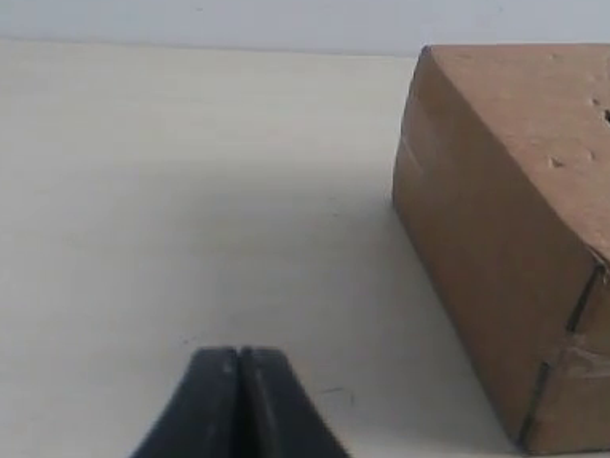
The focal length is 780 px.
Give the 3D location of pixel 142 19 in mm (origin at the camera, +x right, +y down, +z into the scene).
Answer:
(-135, -175, 642)

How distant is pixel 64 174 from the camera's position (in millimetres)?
483

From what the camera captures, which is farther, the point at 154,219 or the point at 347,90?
the point at 347,90

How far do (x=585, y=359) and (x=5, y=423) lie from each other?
0.234 m

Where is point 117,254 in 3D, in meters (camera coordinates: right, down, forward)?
(-0.103, 0.014, 0.424)

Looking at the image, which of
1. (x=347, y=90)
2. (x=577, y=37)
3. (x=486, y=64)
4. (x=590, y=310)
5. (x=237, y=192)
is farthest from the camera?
(x=577, y=37)

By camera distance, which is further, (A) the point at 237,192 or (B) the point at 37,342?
(A) the point at 237,192

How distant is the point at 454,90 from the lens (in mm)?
393

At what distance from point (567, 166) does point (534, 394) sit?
0.308ft

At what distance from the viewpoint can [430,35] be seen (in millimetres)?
674

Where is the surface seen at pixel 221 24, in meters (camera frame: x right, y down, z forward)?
(-0.070, -0.172, 0.651)

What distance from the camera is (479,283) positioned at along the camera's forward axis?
37.1cm

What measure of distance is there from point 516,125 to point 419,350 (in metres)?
0.116

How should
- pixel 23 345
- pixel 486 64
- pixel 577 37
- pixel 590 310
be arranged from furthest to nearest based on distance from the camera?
pixel 577 37 > pixel 486 64 > pixel 23 345 > pixel 590 310

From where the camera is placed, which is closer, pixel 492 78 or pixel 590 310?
pixel 590 310

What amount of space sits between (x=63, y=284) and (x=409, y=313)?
179 millimetres

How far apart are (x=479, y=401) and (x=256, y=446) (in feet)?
0.959

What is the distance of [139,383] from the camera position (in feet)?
1.155

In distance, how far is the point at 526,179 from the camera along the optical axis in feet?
1.068

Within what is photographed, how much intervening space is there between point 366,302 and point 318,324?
0.106 ft

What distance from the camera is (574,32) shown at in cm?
68.4

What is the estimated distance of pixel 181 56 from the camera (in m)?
0.643

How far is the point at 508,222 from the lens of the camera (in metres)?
0.341
